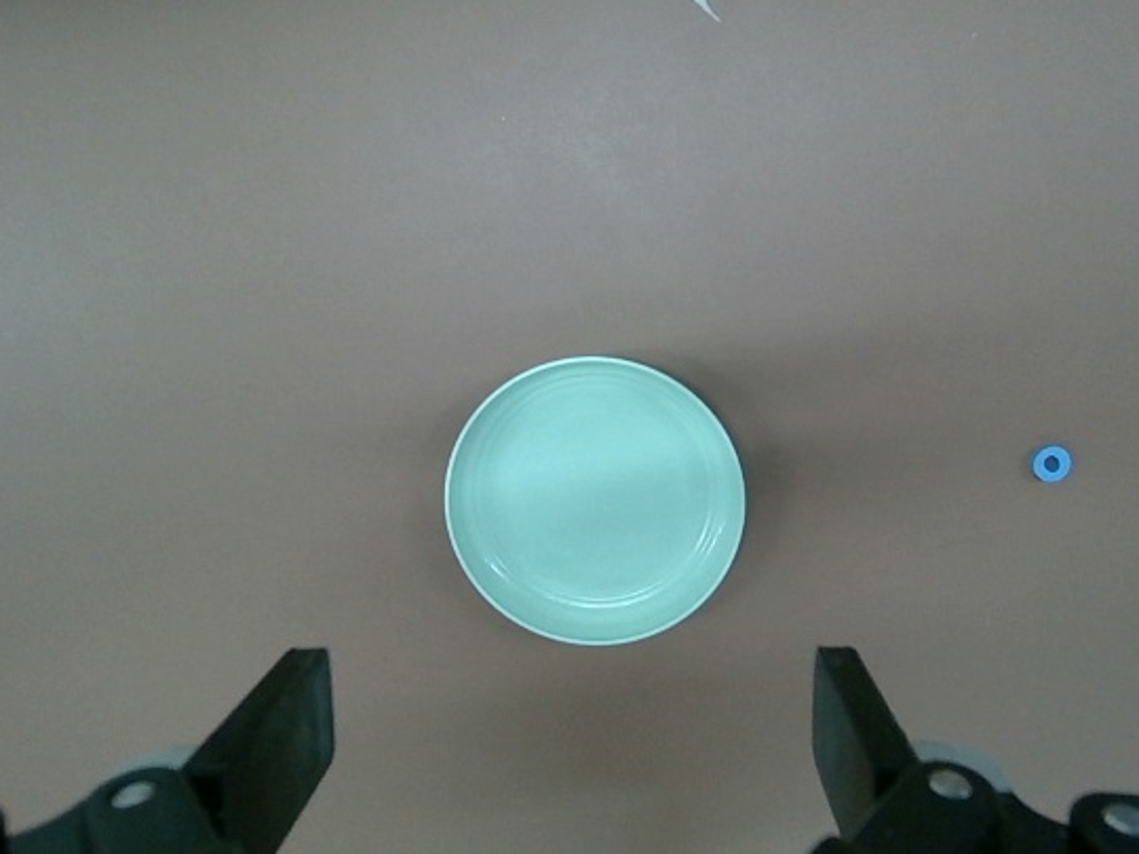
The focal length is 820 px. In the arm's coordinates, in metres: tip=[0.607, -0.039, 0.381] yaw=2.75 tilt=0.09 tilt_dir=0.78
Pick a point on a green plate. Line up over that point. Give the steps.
Green plate: pixel (593, 475)
Where the gripper would land: (631, 351)
Gap right in the picture ≈ -0.027 m
Gap up in the picture ≈ -0.084 m
Picture right, in the arm's axes = (cos(yaw), sin(yaw)) = (cos(2.75), sin(2.75)) = (-0.924, 0.382)
Picture up, in the arm's axes = (-sin(yaw), cos(yaw)) = (-0.382, -0.924)
Move = gap right × picture right + gap up × picture up = -0.027 × (-0.924, 0.382) + (-0.084) × (-0.382, -0.924) = (0.057, 0.067) m
Goal = tip + move = (0.607, -0.039) + (0.057, 0.067) = (0.664, 0.028) m
Length of the move = √(0.057² + 0.067²) = 0.088 m
Already lined up (within 0.02 m)? 0.088 ≥ 0.02, so no
